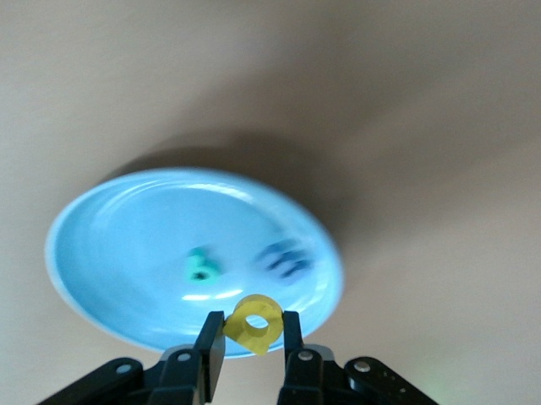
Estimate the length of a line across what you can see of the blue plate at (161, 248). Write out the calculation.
Actual size ~ 18.3 cm
Edge pixels: (49, 272), (330, 241)
Size in pixels = sqrt((330 - 49)**2 + (272 - 241)**2) = 283 px
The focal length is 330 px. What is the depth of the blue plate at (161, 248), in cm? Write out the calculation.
Depth = focal length * actual size / size in pixels = 330 * 18.3 / 283 = 21.3 cm
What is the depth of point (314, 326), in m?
0.26
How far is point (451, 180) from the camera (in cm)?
20.6
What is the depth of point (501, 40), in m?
0.16
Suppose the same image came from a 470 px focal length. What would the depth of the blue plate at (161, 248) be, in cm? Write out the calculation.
Depth = focal length * actual size / size in pixels = 470 * 18.3 / 283 = 30.4 cm
